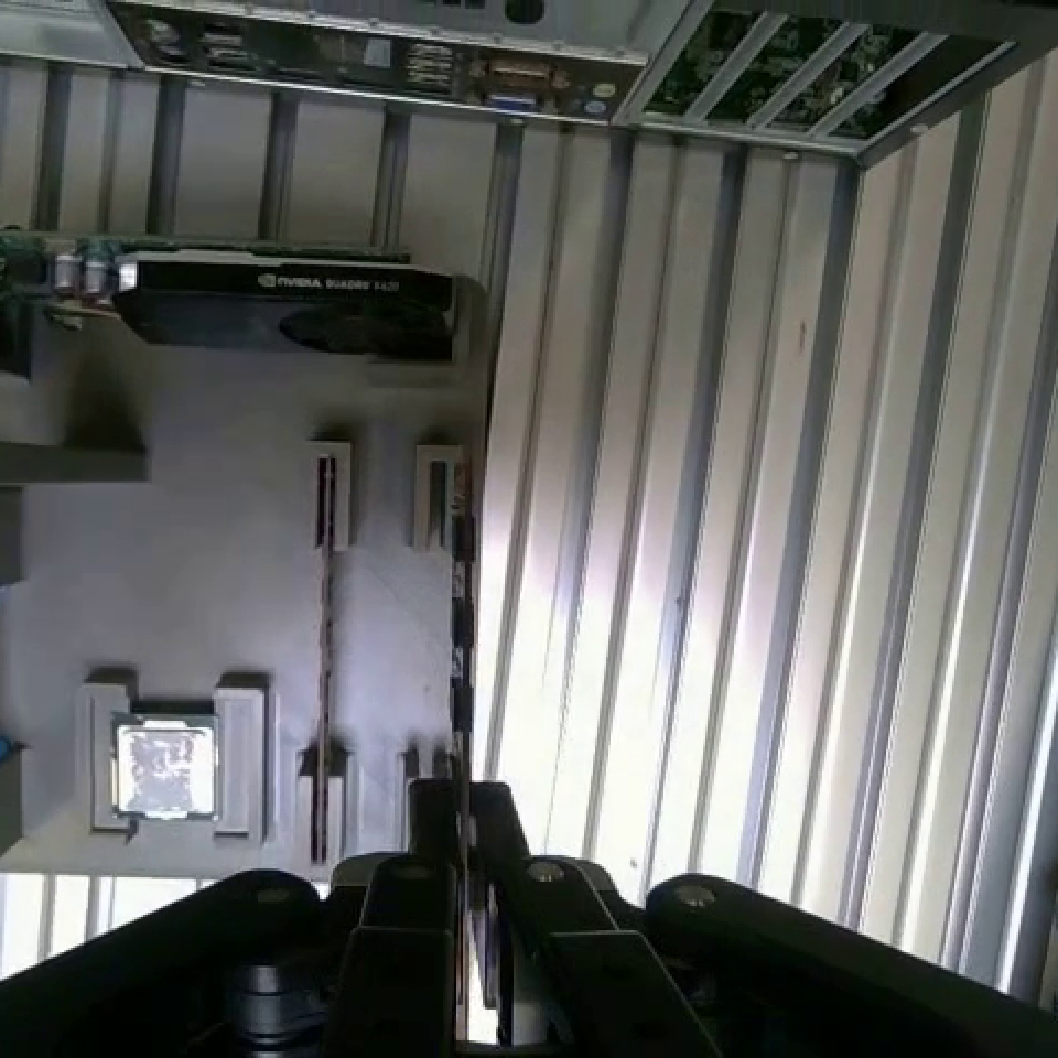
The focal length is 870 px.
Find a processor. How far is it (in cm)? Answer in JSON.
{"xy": [164, 774], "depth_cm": 29.7}
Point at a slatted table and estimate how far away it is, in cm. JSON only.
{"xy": [799, 552], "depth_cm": 31.0}
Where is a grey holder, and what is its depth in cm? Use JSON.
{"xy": [212, 461], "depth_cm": 29.9}
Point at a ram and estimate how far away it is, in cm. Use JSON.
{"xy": [329, 662], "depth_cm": 30.5}
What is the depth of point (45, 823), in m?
0.310
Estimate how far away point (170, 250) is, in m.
0.223
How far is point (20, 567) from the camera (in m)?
0.300
